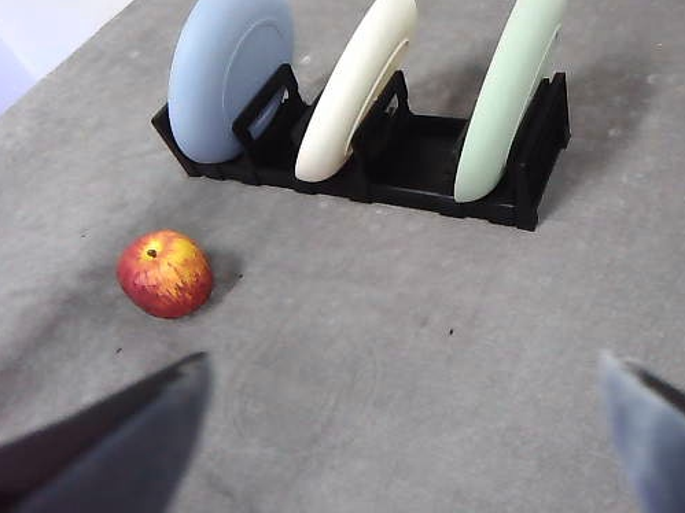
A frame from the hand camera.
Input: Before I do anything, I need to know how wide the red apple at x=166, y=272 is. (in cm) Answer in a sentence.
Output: The real width of the red apple at x=166, y=272 is roughly 8.0cm.
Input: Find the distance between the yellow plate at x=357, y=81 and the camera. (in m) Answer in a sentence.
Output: Looking through the camera, the yellow plate at x=357, y=81 is about 0.476m away.
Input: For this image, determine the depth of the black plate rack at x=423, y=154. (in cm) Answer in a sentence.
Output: The range from the camera to the black plate rack at x=423, y=154 is 61.2cm.
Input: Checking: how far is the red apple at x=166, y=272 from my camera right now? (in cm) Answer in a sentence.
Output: The red apple at x=166, y=272 lies at roughly 51.6cm from the camera.
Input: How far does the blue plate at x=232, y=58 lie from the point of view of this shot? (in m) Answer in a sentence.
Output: Along the camera's viewing axis, the blue plate at x=232, y=58 is 0.545m out.
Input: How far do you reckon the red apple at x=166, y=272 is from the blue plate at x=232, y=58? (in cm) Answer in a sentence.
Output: The direct distance between the red apple at x=166, y=272 and the blue plate at x=232, y=58 works out to 19.5cm.
